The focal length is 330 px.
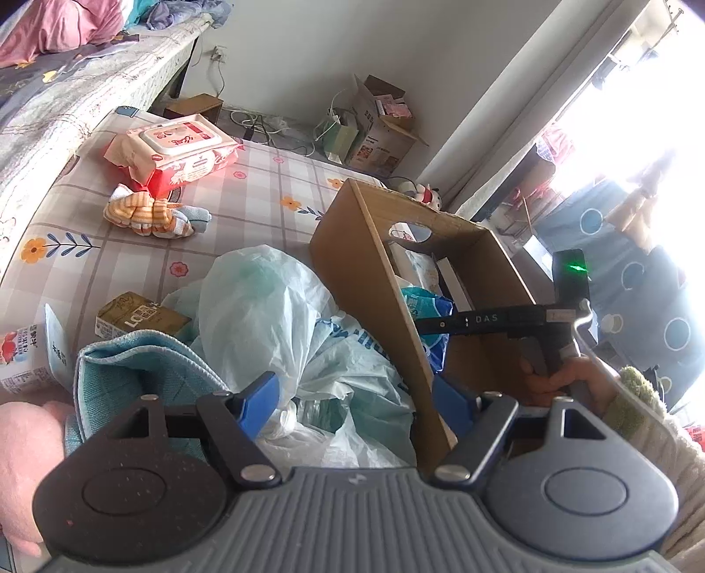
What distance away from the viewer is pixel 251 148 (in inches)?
21.11

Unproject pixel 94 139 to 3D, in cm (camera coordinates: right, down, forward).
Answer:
(-40.1, -24.8, 33.7)

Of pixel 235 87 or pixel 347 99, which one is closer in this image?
pixel 235 87

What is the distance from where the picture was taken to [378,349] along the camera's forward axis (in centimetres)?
25.9

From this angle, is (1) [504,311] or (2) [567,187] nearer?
(1) [504,311]

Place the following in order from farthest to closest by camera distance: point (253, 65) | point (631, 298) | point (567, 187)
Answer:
point (567, 187) → point (631, 298) → point (253, 65)

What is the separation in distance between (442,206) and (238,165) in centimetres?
157.3

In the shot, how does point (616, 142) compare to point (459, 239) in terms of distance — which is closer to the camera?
point (459, 239)

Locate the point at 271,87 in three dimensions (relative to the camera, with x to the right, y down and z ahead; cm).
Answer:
(-49.0, -124.1, 157.2)

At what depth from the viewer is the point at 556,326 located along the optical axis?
27.7cm

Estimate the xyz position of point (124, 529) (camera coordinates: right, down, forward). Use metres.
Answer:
(-0.041, 0.040, 0.036)

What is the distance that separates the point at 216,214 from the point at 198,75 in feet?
5.454

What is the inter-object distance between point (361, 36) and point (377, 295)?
1865 mm

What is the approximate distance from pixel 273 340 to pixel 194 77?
193.1cm

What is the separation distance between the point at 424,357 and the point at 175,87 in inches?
78.48

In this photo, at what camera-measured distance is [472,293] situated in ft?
1.790

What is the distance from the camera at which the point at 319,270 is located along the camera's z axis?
41.4 cm

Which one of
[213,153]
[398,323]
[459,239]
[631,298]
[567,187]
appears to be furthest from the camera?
[567,187]

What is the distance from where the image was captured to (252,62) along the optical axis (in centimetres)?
141.0

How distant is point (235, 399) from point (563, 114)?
316.8 centimetres

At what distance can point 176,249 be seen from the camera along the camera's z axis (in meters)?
0.334

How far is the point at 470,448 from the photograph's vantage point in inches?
2.65

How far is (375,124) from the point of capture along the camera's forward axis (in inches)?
62.11
